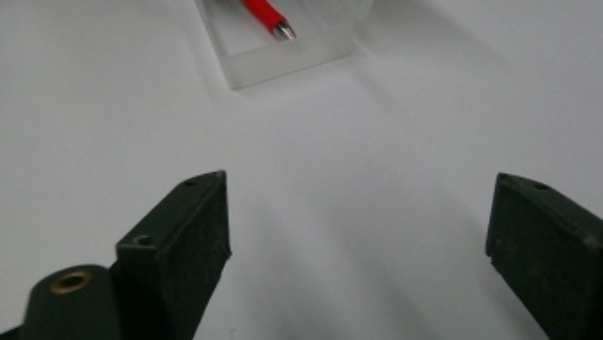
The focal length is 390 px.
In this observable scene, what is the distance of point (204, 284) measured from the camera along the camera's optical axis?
84mm

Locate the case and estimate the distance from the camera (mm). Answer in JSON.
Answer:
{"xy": [298, 61], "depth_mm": 197}

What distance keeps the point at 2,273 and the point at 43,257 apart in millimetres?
14

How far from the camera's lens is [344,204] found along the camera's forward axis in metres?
0.149

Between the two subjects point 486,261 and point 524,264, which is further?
point 486,261

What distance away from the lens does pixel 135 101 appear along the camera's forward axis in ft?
0.645

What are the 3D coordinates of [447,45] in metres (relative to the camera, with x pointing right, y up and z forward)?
(0.079, 0.067, 0.203)

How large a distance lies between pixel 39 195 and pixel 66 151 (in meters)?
0.024

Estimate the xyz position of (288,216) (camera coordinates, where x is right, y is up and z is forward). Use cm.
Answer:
(-0.5, -1.8, 14.8)

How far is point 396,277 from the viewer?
0.426ft

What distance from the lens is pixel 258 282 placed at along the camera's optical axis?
0.438 ft

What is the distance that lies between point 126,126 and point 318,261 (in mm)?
115

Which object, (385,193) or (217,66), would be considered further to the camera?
(217,66)

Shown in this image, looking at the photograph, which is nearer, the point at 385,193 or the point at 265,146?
the point at 385,193

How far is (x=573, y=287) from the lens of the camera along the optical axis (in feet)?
0.228

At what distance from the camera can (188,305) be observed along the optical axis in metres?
0.076

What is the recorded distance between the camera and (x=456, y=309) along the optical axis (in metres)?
0.121

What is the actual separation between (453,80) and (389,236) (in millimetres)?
93
